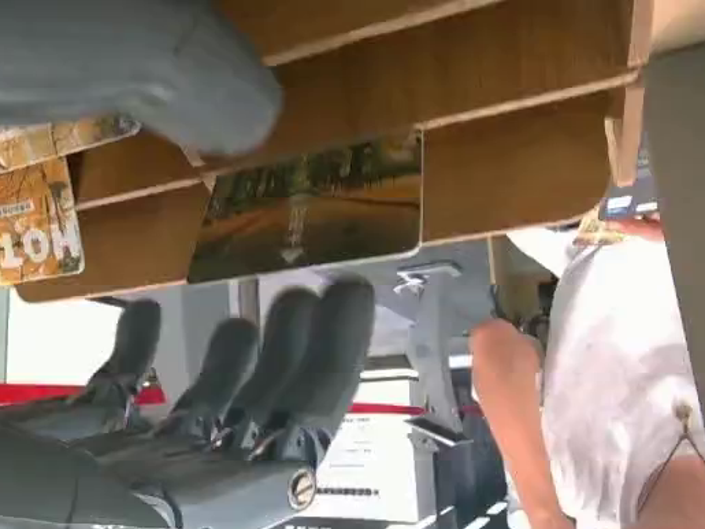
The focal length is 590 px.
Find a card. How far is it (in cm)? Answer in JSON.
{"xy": [323, 208], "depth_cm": 14.1}
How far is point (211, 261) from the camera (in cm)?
15.0
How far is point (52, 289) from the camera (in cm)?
20.9
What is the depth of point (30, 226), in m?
0.183
